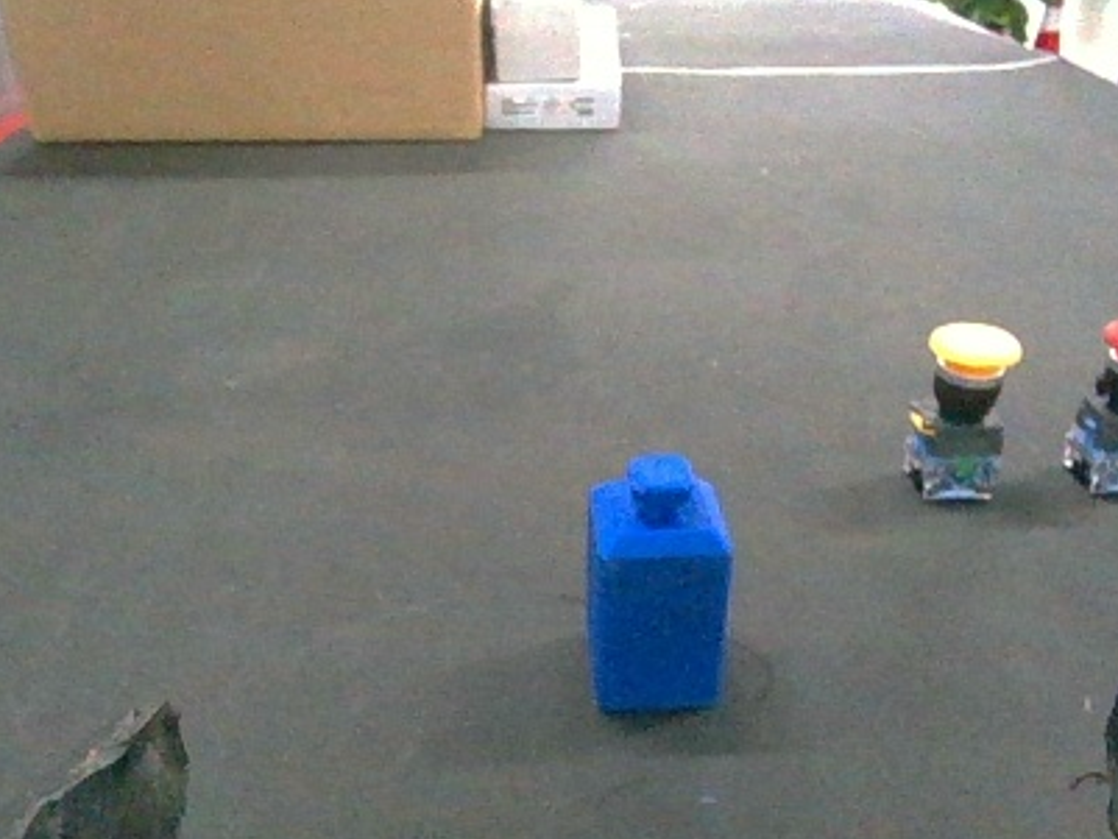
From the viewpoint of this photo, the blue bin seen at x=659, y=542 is thirty-eight centimetres away.
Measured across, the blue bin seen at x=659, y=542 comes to five centimetres.
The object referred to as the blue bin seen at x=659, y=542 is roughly nine centimetres long.
